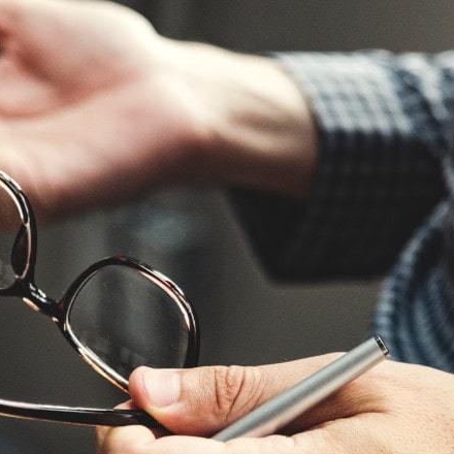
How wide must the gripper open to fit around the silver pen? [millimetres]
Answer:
10mm.
